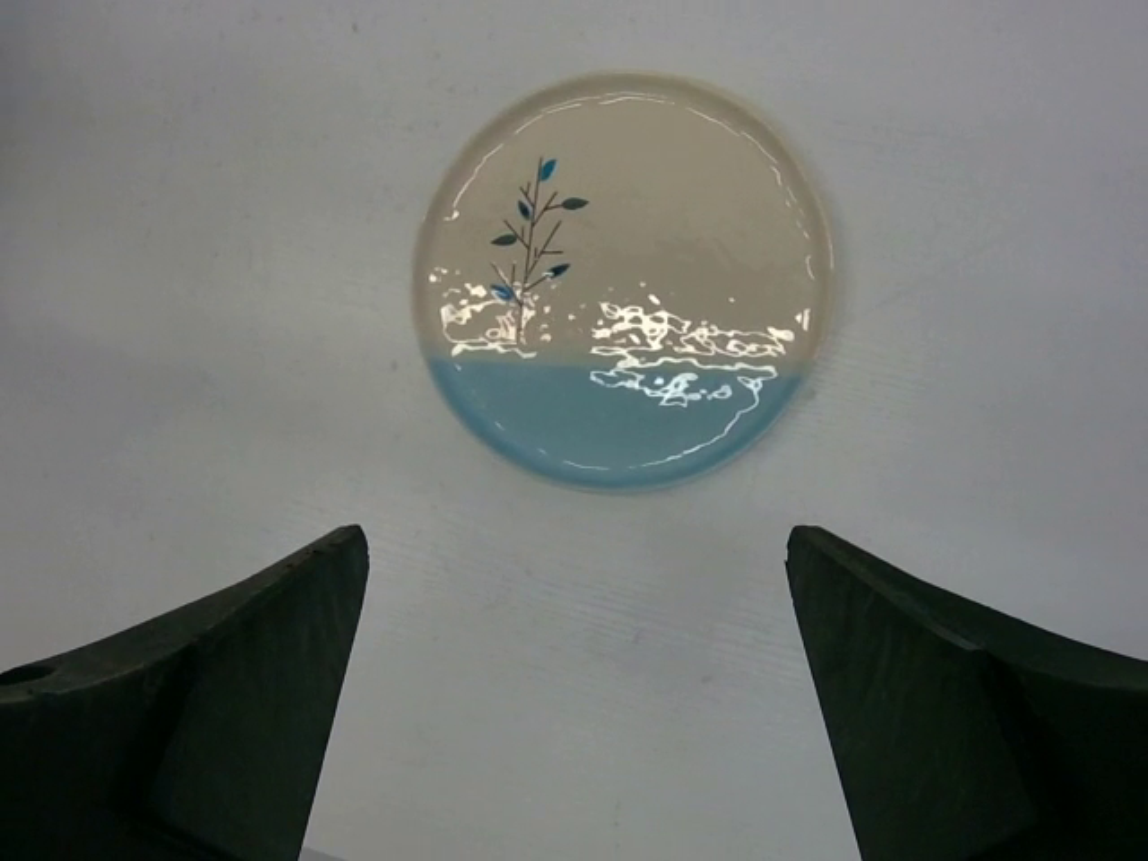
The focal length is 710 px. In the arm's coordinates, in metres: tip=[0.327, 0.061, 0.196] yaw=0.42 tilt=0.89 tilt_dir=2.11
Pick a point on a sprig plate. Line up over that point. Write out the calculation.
Sprig plate: pixel (619, 278)
Going straight down, the gripper lands at: (641, 498)
Offset right in the image ≈ -0.008 m
Offset up in the image ≈ 0.109 m
Image right, in the arm's axes = (cos(yaw), sin(yaw)) = (cos(0.42), sin(0.42)) = (0.913, 0.408)
Image up, in the arm's axes = (-sin(yaw), cos(yaw)) = (-0.408, 0.913)
Move = offset right × image right + offset up × image up = -0.008 × (0.913, 0.408) + 0.109 × (-0.408, 0.913) = (-0.052, 0.096) m
New position = tip + move = (0.327, 0.061) + (-0.052, 0.096) = (0.275, 0.157) m
Length of the move = √((-0.052)² + 0.096²) = 0.109 m
Already lined up (within 0.02 m)? 0.109 ≥ 0.02, so no
